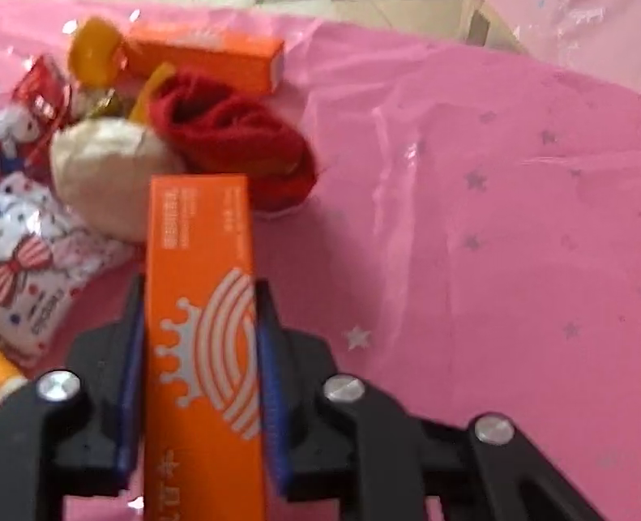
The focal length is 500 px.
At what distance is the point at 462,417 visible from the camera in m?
0.160

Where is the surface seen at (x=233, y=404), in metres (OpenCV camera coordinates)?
(-0.016, 0.029, 0.096)

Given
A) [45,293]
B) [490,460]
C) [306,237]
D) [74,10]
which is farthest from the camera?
[74,10]

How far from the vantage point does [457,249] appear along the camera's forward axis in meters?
0.203

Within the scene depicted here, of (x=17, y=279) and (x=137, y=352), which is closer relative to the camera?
(x=137, y=352)

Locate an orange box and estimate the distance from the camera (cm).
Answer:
(202,307), 10.3 cm

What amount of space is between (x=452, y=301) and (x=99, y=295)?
0.134m

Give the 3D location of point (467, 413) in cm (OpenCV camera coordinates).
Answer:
(5.2, 5.3, 16.1)

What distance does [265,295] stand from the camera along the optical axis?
11.4 centimetres

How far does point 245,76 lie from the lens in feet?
0.816

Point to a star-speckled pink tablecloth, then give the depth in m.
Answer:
(474, 234), 0.208 m

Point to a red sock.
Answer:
(239, 137)

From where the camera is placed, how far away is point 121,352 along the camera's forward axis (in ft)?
0.283

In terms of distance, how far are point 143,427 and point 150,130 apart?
107mm

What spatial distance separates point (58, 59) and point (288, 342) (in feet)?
0.920

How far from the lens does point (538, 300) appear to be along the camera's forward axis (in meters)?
0.190

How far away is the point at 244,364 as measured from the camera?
99 millimetres

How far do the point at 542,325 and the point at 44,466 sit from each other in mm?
176

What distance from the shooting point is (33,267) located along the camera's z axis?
15.4 cm

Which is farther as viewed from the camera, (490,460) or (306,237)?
(306,237)
